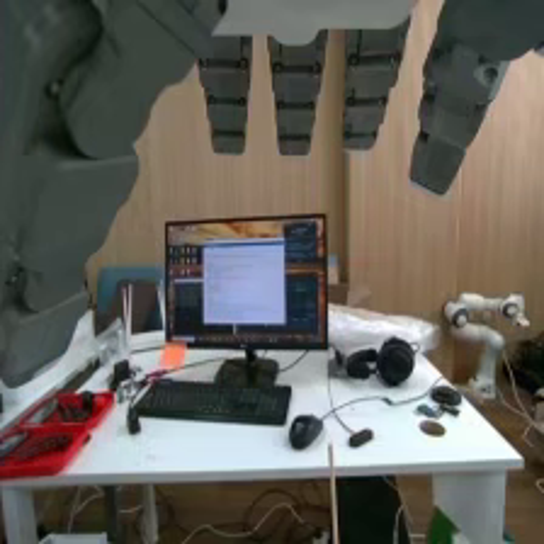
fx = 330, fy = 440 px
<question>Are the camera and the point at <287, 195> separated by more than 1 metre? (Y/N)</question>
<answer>Y.</answer>
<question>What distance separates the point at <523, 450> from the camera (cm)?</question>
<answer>194.3</answer>
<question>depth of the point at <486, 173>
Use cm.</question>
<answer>244.2</answer>
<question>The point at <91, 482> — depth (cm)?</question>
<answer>71.6</answer>
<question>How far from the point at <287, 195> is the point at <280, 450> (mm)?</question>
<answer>1970</answer>
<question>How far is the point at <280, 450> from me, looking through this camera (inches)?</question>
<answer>29.9</answer>
